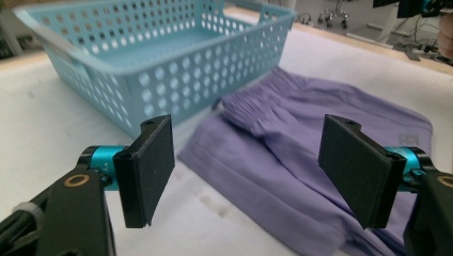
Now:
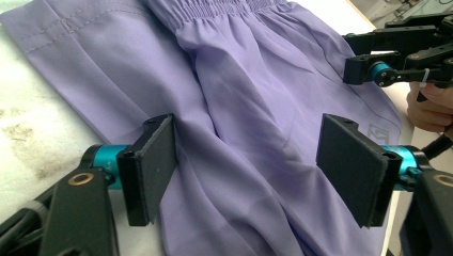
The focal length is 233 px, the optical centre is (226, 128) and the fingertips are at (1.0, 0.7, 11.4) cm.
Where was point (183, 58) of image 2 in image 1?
[258, 142]
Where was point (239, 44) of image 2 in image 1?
[283, 122]
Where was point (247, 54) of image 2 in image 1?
[290, 126]
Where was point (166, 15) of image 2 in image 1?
[243, 124]
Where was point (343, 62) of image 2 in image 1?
[359, 99]
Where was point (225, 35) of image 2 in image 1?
[275, 121]
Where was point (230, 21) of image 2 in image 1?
[273, 112]
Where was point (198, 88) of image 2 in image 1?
[271, 155]
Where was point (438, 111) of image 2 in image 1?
out of view
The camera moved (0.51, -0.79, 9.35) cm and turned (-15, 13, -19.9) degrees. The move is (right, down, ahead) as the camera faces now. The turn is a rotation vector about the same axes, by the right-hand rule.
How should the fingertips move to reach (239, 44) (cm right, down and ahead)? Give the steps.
In image 1: (283, 122)
Lens distortion: small
Without the rotation = (283, 122) rotated by (15, -13, 19.9) degrees = (240, 72)
Disparity in y = 72 − 44 = 28 px
Pixels from centre = 72 − 128 = -56 px
Depth = (focal length × move down − pixels from centre × move ahead) / disparity = (233 × (-0.79) − (-56) × 9.35) / 28 = (-184.07 − (-523.6)) / 28 = 339.53 / 28 = 12.1 cm
Right of the camera = (x − centre x) × depth / focal length = (239 − 226) × 12.1 / 233 = 0.7 cm
Down from the camera = (y − centre y) × depth / focal length = (44 − 128) × 12.1 / 233 = -4.4 cm
Offset = (right, down, depth) − fingertips = (0.7, -4.4, 12.1) − (1.0, 0.7, 11.4) = (-0.3, -5.1, 0.7) cm
If I closed now, would that point be between the fingertips? no
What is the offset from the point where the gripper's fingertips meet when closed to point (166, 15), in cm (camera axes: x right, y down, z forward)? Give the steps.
In image 1: (243, 124)
Lens distortion: small
Without the rotation = (243, 124) rotated by (15, -13, 19.9) degrees = (202, 59)
Disparity in y = 59 − 15 = 44 px
Pixels from centre = 59 − 128 = -69 px
Depth = (focal length × move down − pixels from centre × move ahead) / disparity = (233 × (-0.79) − (-69) × 9.35) / 44 = (-184.07 − (-645.15)) / 44 = 461.08 / 44 = 10.5 cm
Right of the camera = (x − centre x) × depth / focal length = (166 − 226) × 10.5 / 233 = -2.7 cm
Down from the camera = (y − centre y) × depth / focal length = (15 − 128) × 10.5 / 233 = -5.1 cm
Offset = (right, down, depth) − fingertips = (-2.7, -5.1, 10.5) − (1.0, 0.7, 11.4) = (-3.7, -5.8, -0.9) cm
If I closed now, would that point be between the fingertips? no
